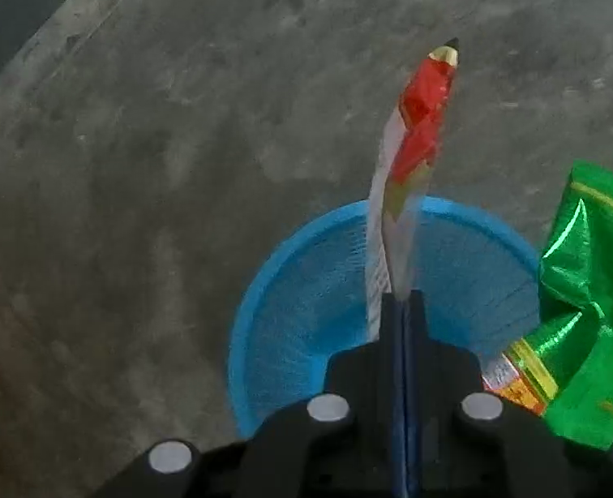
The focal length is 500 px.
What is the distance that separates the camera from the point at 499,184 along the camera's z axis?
58.7 cm

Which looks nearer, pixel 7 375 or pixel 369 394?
pixel 369 394

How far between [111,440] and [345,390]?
1.795ft

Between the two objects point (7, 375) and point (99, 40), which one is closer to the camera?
point (7, 375)

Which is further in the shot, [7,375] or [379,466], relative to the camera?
[7,375]

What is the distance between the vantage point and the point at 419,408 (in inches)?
3.24

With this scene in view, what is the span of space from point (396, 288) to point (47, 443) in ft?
1.981

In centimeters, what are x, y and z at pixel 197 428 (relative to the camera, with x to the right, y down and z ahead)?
(-12.8, 20.4, 53.6)

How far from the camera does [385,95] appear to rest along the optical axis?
64.4 centimetres

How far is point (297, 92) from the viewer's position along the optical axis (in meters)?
0.657

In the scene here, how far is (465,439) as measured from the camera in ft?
0.248

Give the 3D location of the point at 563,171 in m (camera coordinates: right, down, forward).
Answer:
(0.334, -0.097, 0.584)

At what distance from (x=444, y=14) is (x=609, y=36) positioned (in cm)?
28.4

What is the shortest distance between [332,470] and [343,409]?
11mm

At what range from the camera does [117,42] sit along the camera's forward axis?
72.4cm

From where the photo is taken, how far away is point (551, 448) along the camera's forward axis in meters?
0.066

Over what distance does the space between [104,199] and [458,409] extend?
638 mm

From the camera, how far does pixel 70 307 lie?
0.590 metres

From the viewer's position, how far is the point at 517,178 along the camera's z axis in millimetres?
587

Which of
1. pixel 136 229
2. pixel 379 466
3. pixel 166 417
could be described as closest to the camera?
pixel 379 466

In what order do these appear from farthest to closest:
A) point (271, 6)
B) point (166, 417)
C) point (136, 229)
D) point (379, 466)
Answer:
point (271, 6)
point (136, 229)
point (166, 417)
point (379, 466)

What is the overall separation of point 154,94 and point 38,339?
37.7cm

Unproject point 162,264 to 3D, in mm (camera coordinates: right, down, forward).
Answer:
(-178, 22, 599)
